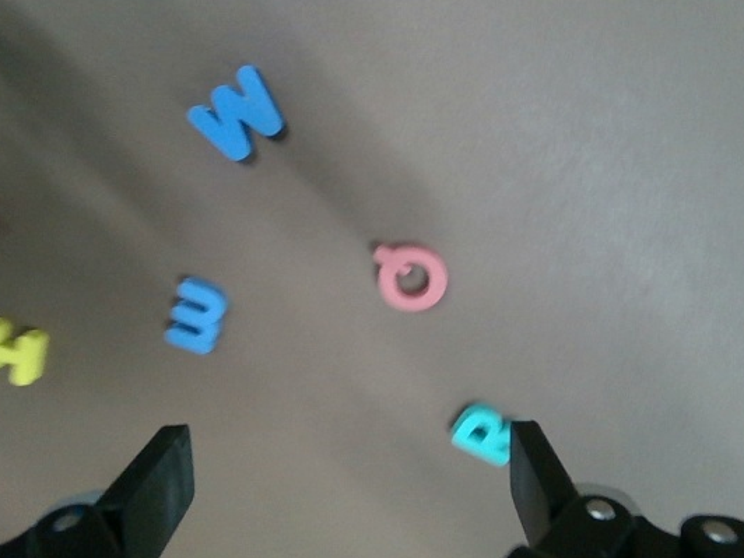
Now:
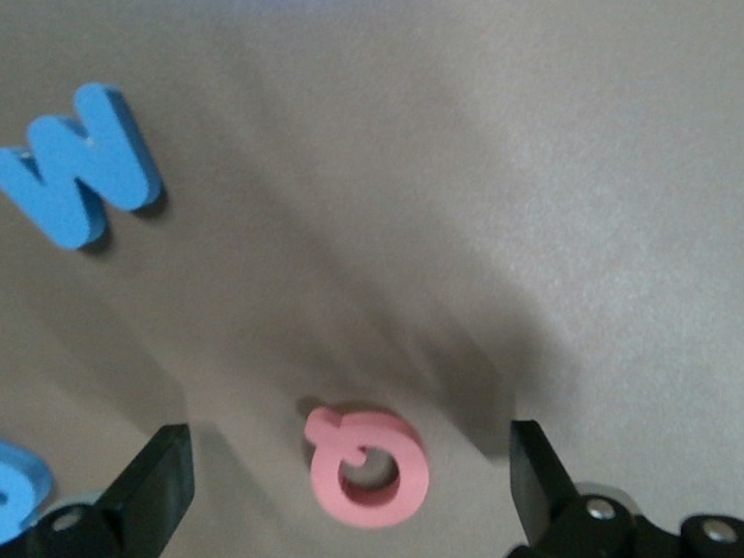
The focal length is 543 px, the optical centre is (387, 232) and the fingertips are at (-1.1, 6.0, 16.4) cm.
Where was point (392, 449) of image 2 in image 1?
[425, 265]
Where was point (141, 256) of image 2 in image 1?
[274, 163]
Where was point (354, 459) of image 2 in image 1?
[404, 270]
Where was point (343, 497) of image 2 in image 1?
[398, 292]
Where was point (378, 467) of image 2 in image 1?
[417, 277]
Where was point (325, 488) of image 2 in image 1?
[386, 288]
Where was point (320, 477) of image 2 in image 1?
[384, 283]
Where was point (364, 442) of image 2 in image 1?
[409, 261]
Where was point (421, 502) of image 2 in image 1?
[444, 291]
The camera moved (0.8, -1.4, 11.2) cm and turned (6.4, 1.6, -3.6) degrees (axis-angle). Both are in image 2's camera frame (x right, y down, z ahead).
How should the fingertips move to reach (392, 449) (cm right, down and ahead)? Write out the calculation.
In image 1: (425, 265)
Lens distortion: small
Without the rotation = (425, 265) rotated by (-6.4, -1.6, 3.6) degrees = (406, 328)
Shift in y = 328 - 449 = -121 px
Pixels from centre = 328 - 232 = 96 px
Depth = (focal length * move down - pixels from centre * move ahead) / shift = (543 * (-1.4) - 96 * 11.2) / (-121) = (-760.2 - 1075.2) / (-121) = -1835.4 / (-121) = 15.2 cm
Right of the camera = (x - centre x) * depth / focal length = (392 - 387) * 15.2 / 543 = 0.1 cm
Down from the camera = (y - centre y) * depth / focal length = (449 - 232) * 15.2 / 543 = 6.1 cm
From the fingertips = (right, down, depth) - fingertips = (0.1, 6.1, 15.2) - (-1.1, 6.0, 16.4) = (1.2, 0.1, -1.2) cm
Between the fingers? yes
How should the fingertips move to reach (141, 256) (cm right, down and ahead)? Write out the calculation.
In image 1: (274, 163)
Lens distortion: small
Without the rotation = (274, 163) rotated by (-6.4, -1.6, 3.6) degrees = (262, 216)
Shift in x = 262 - 141 = 121 px
Pixels from centre = 262 - 387 = -125 px
Depth = (focal length * move right - pixels from centre * move ahead) / shift = (543 * 0.8 - (-125) * 11.2) / 121 = (434.4 - (-1400)) / 121 = 1834.4 / 121 = 15.2 cm
Right of the camera = (x - centre x) * depth / focal length = (141 - 387) * 15.2 / 543 = -6.9 cm
Down from the camera = (y - centre y) * depth / focal length = (256 - 232) * 15.2 / 543 = 0.7 cm
From the fingertips = (right, down, depth) - fingertips = (-6.9, 0.7, 15.2) - (-1.1, 6.0, 16.4) = (-5.8, -5.3, -1.2) cm
Between the fingers? no
